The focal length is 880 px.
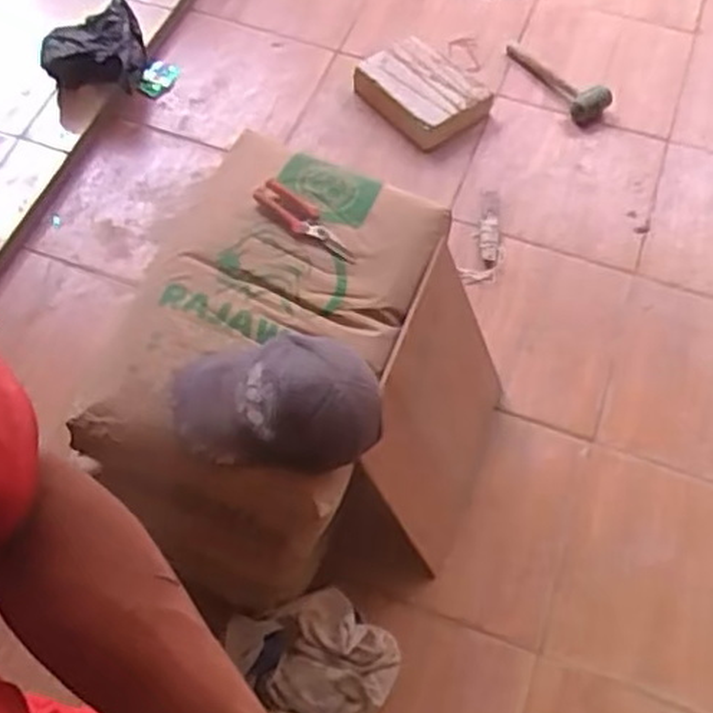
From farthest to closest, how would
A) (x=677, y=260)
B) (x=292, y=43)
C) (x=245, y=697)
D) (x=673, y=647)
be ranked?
(x=292, y=43) → (x=677, y=260) → (x=673, y=647) → (x=245, y=697)

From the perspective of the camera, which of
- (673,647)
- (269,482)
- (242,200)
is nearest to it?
(269,482)

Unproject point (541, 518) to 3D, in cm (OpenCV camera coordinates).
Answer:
(30.2, 26.4, 145.1)

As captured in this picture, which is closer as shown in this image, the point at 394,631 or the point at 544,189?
the point at 394,631

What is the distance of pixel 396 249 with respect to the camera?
1247 mm

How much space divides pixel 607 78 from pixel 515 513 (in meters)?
0.961

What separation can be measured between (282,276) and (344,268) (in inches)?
3.60

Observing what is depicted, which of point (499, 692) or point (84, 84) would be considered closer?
point (499, 692)

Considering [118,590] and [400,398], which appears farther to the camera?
[400,398]

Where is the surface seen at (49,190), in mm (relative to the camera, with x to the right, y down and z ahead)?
(-585, -317, 1650)

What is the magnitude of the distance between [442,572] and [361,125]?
919mm

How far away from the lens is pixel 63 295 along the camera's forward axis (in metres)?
1.619

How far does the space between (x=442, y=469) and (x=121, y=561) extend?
987mm

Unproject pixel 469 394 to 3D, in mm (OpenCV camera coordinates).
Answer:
(186, 63, 1453)

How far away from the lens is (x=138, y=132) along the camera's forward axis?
1.776 m

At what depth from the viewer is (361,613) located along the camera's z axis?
4.445ft

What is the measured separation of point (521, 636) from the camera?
1.357 meters

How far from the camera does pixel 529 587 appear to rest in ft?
4.579

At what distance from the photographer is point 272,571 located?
3.997 ft

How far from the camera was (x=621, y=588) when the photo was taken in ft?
4.632

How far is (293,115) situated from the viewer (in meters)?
1.805

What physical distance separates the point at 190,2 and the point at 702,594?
157.9 cm

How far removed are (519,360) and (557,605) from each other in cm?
41.0
